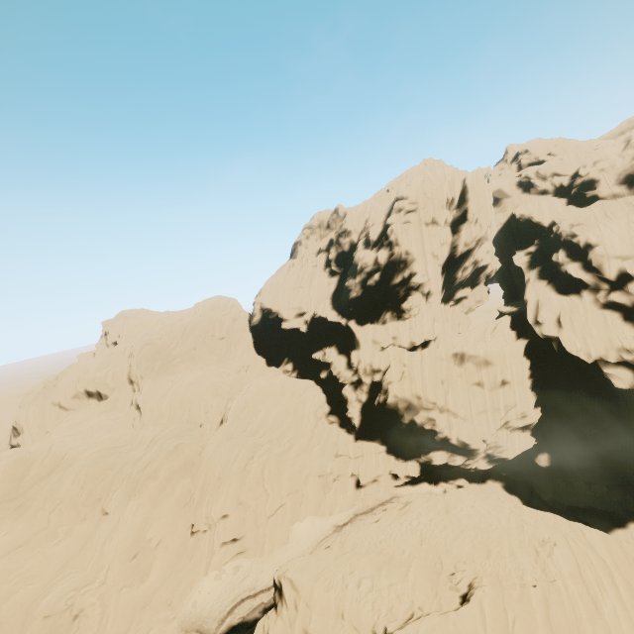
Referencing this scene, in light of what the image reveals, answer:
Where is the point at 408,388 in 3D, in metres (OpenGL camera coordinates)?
(10.77, -8.44, -37.25)

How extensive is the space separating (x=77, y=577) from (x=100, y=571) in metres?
1.75

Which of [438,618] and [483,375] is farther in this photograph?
[483,375]

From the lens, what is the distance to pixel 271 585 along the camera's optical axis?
3059cm

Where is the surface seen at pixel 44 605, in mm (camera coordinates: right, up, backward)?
(-21887, -23158, -25422)

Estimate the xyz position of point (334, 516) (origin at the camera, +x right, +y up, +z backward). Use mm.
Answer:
(2034, -23417, -37188)

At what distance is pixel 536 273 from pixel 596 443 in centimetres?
2232

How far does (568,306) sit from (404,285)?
63.9ft

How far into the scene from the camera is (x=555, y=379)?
3791 centimetres

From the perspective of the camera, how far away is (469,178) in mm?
41312

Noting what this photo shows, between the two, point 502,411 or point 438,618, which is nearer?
point 438,618

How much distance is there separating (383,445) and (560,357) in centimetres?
2397

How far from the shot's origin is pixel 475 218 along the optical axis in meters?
40.6

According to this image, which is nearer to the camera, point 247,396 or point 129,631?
point 129,631

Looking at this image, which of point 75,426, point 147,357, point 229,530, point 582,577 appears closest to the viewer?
point 582,577

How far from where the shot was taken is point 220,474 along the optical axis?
35.3 m

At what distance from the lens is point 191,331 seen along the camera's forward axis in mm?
55062

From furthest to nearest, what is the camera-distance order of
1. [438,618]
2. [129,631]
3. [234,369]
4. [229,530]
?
[234,369] → [229,530] → [129,631] → [438,618]

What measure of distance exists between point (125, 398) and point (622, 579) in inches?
2183

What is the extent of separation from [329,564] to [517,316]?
40111 mm

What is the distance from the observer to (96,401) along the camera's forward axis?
49156mm

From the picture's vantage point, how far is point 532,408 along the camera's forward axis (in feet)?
123

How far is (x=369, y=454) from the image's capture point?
41219mm
